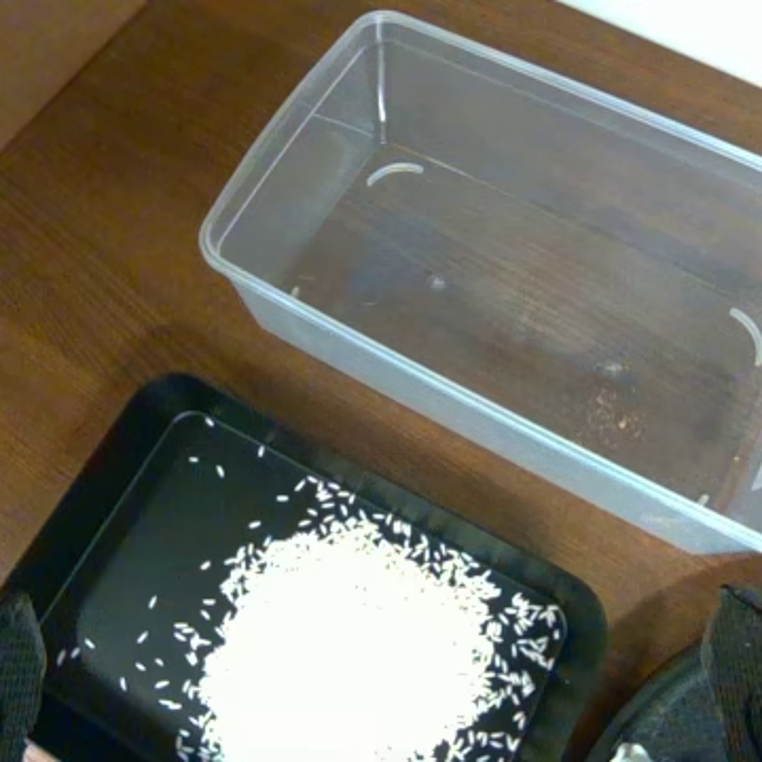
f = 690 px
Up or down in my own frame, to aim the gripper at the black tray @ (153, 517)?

Shift down.

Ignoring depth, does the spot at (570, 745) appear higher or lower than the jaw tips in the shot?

The spot at (570, 745) is lower in the shot.

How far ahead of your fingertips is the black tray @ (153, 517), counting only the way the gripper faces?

24.4 cm forward.

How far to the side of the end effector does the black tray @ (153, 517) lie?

Something like 12.7 cm to the left.

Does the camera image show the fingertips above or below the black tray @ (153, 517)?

The fingertips appear below the black tray @ (153, 517) in the camera image.

